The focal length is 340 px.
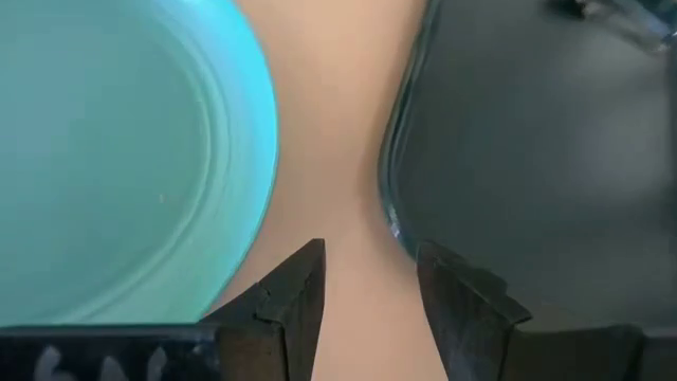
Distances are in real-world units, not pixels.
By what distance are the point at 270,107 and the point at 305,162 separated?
4.8 centimetres

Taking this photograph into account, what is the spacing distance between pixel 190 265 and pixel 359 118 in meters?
0.155

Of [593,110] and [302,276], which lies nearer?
[302,276]

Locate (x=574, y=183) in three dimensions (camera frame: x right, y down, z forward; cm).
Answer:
(18.7, -0.8, 27.2)

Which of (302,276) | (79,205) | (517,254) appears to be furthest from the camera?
(517,254)

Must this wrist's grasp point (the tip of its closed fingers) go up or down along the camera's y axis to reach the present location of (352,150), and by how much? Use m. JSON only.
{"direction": "up", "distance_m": 0.051}

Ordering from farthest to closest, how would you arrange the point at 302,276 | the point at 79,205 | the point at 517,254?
the point at 517,254 → the point at 79,205 → the point at 302,276

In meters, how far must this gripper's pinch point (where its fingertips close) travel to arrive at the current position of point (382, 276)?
0.133

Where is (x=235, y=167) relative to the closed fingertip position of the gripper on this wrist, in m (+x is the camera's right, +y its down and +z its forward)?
(-0.074, -0.035, 0.097)

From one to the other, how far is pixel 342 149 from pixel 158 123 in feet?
0.393

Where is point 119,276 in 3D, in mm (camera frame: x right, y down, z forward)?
(-118, 44, 180)

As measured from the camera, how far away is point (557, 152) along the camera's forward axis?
0.898ft

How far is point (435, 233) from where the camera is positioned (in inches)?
9.22

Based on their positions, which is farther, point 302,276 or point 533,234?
point 533,234

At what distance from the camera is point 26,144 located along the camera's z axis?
180mm

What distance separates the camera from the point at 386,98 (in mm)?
274

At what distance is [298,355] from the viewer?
70 millimetres

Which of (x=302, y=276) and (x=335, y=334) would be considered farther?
(x=335, y=334)

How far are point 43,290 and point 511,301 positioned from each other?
0.687 feet

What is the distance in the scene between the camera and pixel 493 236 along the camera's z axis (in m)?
0.248

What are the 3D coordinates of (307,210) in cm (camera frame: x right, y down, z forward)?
(-2.3, 1.1, 23.0)

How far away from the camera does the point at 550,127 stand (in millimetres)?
276

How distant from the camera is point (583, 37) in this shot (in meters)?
0.289

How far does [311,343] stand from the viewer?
0.083 metres

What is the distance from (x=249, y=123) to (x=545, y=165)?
0.227m

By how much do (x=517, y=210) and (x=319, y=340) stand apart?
0.173 meters

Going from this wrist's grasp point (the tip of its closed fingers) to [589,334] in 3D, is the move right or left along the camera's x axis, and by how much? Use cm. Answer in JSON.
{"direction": "right", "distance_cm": 2.0}
